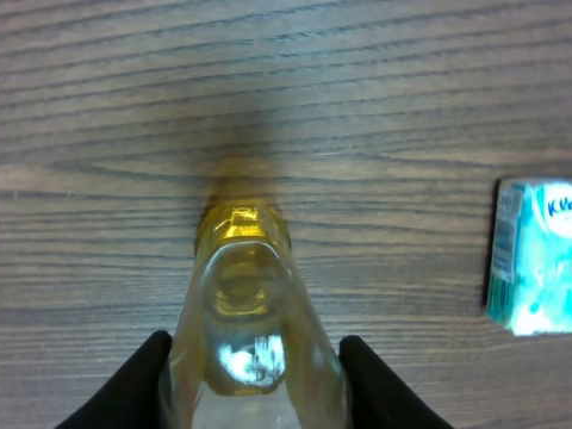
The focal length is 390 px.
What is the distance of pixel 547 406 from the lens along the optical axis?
9.47 inches

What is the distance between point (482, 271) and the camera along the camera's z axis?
212mm

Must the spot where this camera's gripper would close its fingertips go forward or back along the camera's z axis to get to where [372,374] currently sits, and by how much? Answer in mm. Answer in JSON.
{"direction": "back", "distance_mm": 22}

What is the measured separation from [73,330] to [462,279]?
20.8cm

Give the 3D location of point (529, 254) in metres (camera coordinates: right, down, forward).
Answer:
(0.113, 0.019, 0.183)

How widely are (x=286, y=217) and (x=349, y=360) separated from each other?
11.2 cm

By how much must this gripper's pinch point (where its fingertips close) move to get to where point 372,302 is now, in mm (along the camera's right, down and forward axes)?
(51, 13, 115)

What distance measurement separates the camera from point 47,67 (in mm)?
163

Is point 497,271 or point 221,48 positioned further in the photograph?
point 497,271

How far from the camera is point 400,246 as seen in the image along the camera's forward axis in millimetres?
203

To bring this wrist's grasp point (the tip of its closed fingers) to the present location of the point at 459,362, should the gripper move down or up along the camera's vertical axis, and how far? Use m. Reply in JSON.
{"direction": "down", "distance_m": 0.051}

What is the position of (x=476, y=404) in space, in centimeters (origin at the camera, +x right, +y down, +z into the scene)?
(11.3, 11.4, 23.5)

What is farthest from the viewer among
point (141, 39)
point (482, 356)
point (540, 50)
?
point (482, 356)

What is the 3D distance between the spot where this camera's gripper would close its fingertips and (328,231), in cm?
10.8

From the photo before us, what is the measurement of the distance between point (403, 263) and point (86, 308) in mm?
166

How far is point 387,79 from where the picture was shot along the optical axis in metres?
0.18

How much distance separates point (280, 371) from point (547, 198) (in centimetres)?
16.1

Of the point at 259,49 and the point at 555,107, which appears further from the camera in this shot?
the point at 555,107

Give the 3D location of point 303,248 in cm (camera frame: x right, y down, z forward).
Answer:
(0.9, 1.7, 19.8)

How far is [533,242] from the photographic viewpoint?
0.596 ft

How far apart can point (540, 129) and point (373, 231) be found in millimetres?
96

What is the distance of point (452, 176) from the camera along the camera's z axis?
0.20 meters

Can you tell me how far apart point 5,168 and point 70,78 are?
0.173 ft

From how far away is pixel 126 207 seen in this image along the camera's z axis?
7.18 inches

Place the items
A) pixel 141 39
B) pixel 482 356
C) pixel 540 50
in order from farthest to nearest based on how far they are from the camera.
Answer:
1. pixel 482 356
2. pixel 540 50
3. pixel 141 39

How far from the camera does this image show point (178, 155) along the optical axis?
179mm

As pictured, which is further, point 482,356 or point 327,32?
point 482,356
